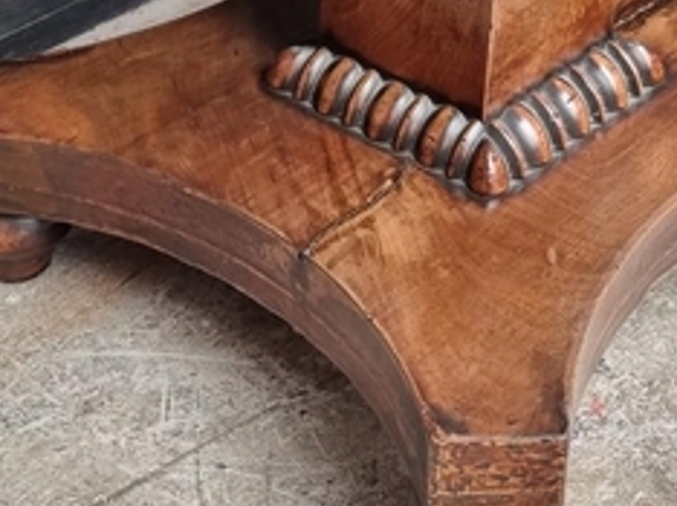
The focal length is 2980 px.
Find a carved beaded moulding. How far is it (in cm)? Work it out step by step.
Position in the image: (464, 134)
Edges: (267, 85), (655, 91)
Size in pixels = √((655 - 267)² + (91 - 85)²) = 388 px
Actual size ≈ 21.2 cm
Depth = focal length × actual size / size in pixels = 2980 × 21.2 / 388 = 162.8 cm
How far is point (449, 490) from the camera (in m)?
1.468
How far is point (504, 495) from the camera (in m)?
1.468
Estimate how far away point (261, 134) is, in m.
1.640
